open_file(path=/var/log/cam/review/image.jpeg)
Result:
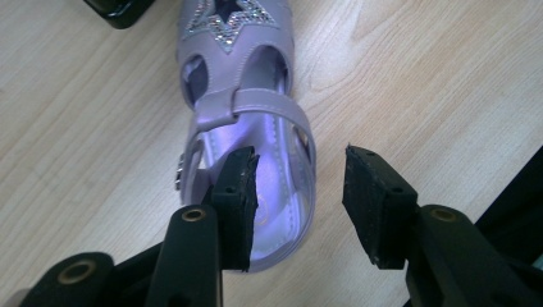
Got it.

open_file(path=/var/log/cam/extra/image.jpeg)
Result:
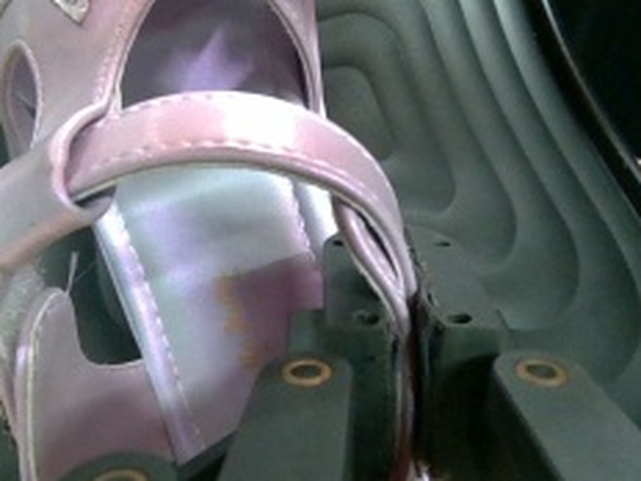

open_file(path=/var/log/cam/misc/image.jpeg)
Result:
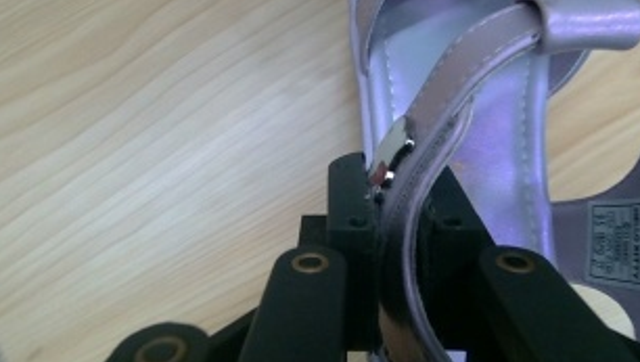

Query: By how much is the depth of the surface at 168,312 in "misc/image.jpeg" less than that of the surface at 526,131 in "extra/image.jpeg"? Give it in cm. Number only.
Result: 5
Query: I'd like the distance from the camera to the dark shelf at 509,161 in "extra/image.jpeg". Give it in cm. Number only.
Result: 22
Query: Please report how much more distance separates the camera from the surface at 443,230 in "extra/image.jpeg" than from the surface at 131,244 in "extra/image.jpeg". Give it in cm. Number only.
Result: 9
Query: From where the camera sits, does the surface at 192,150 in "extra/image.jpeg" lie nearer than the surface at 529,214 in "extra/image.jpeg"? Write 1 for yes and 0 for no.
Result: 1
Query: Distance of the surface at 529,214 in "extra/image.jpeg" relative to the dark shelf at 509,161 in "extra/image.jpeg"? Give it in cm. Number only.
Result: 2
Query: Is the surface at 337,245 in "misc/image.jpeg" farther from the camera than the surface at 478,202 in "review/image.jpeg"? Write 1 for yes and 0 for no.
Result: 0
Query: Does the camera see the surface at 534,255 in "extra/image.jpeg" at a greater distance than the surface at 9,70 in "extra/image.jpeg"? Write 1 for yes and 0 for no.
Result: 1
